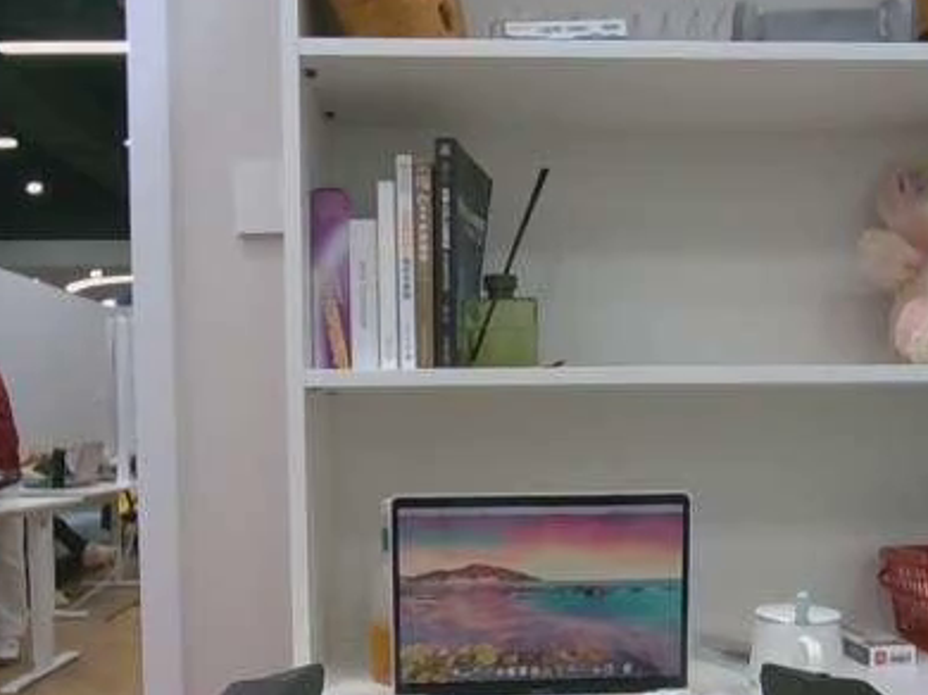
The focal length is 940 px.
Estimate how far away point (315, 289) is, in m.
1.050
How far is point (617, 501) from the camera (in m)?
0.945
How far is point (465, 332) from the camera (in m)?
1.105
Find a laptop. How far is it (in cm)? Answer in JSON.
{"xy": [541, 620], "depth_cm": 95.0}
